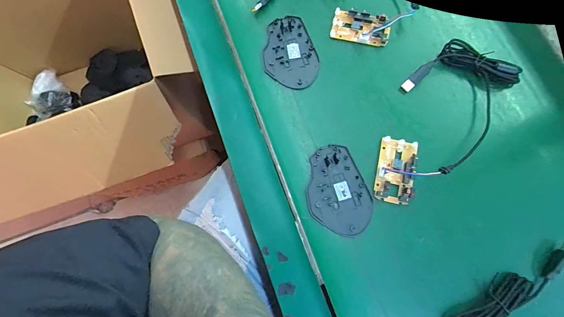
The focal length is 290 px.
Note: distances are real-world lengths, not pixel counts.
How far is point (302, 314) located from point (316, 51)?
13.13 inches

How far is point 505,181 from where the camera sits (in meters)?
0.433

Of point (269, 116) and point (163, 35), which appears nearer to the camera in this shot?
point (269, 116)

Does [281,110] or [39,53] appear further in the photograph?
[39,53]

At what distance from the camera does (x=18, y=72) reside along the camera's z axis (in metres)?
0.796

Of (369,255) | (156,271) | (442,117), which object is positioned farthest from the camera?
(369,255)

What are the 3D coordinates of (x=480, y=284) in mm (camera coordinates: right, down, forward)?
(220, 139, 316)

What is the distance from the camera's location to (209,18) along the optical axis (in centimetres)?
41.1

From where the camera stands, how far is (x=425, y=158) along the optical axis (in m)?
0.350

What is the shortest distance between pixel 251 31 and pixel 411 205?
0.391 metres

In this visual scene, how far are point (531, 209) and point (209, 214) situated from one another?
477 millimetres

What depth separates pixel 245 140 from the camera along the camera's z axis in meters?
0.370

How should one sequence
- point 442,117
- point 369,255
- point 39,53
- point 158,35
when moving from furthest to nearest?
point 39,53 > point 158,35 > point 369,255 > point 442,117

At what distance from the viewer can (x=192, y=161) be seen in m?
1.012

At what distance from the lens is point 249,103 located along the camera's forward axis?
38.3cm

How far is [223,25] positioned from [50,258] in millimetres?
350

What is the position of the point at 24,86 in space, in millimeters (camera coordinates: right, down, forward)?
(-754, -210, 837)

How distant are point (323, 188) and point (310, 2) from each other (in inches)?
10.69

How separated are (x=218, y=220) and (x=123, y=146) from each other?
0.837 ft

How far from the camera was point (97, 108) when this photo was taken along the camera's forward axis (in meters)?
0.515

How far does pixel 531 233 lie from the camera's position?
35.0cm

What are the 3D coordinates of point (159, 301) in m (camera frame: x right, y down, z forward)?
(-0.091, 0.107, 0.214)

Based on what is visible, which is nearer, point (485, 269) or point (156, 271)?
point (156, 271)
